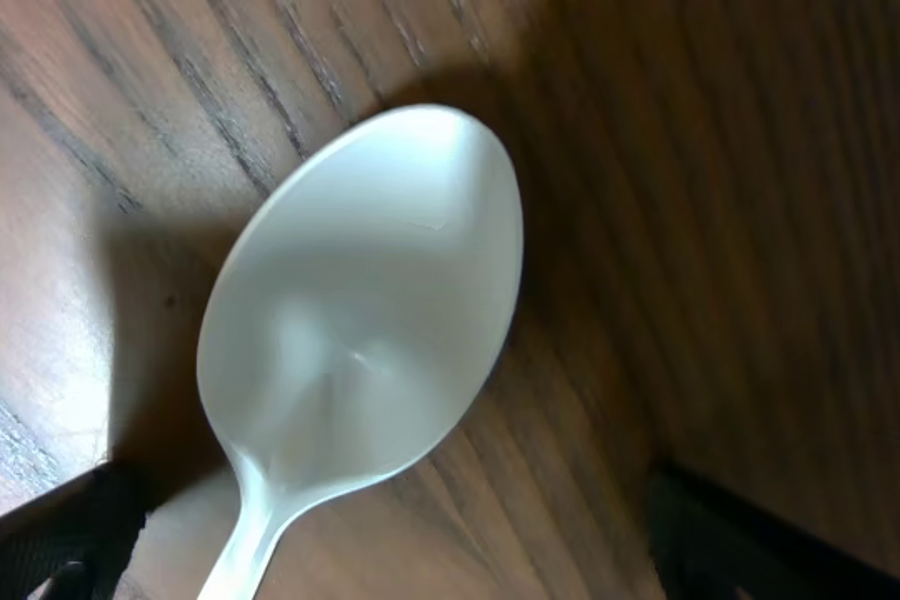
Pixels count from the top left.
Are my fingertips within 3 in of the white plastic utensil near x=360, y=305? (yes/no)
Yes

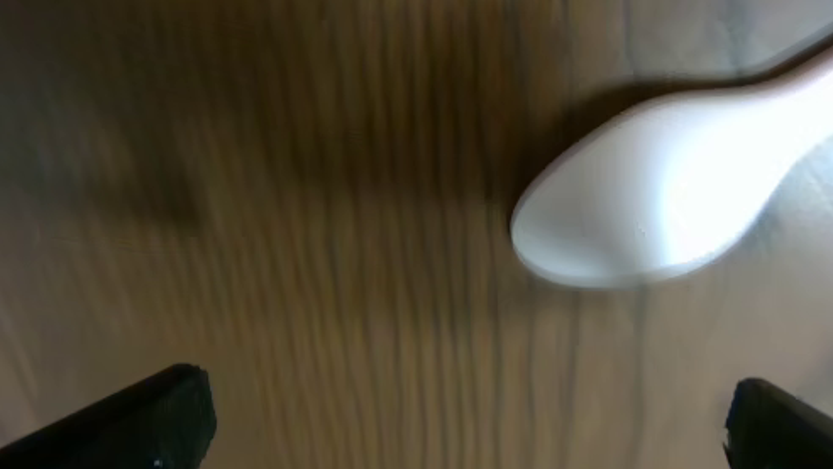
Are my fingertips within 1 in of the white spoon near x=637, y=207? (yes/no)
No

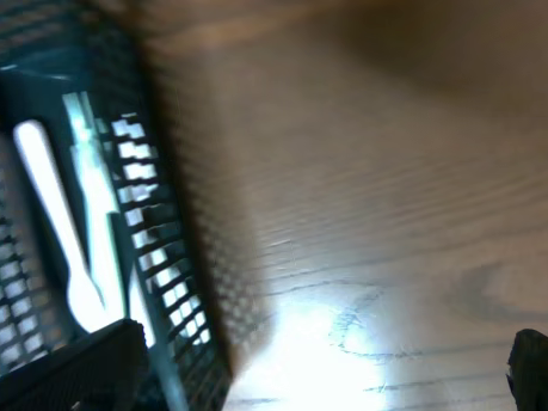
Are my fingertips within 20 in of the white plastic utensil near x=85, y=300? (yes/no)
Yes

